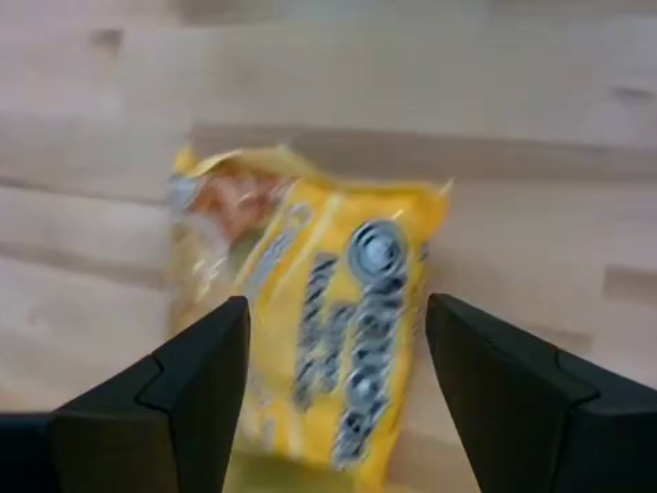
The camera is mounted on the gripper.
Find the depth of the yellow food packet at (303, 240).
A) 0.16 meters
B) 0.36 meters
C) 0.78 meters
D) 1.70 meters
A) 0.16 meters
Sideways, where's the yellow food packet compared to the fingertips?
Left: 0.01 meters.
